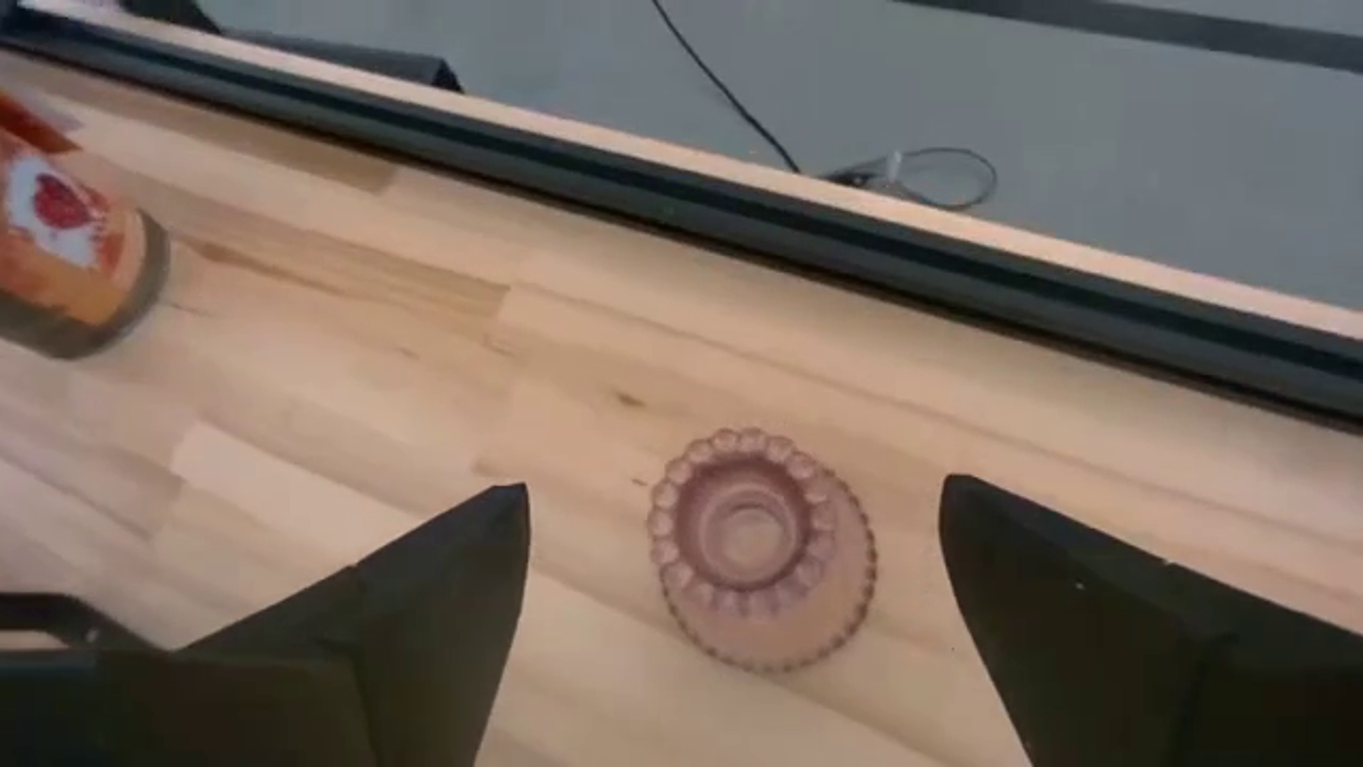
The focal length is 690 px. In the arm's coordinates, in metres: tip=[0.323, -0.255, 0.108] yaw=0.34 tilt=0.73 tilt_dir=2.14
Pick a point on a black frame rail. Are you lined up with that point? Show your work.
Black frame rail: at (1274, 361)
Going straight down, the gripper lands at: (785, 573)
Offset right in the image: about 0.151 m
Offset up in the image: about 0.059 m
Image right, in the arm's axes = (cos(yaw), sin(yaw)) = (cos(0.34), sin(0.34)) = (0.943, 0.333)
Image up, in the arm's axes = (-sin(yaw), cos(yaw)) = (-0.333, 0.943)
Move = offset right * image right + offset up * image up = 0.151 * (0.943, 0.333) + 0.059 * (-0.333, 0.943) = (0.123, 0.106) m
Target = tip + move = (0.323, -0.255) + (0.123, 0.106) = (0.446, -0.149) m
Length of the move = sqrt(0.123^2 + 0.106^2) = 0.162 m
Lined up (within 0.02 m)? 0.162 >= 0.02, so no
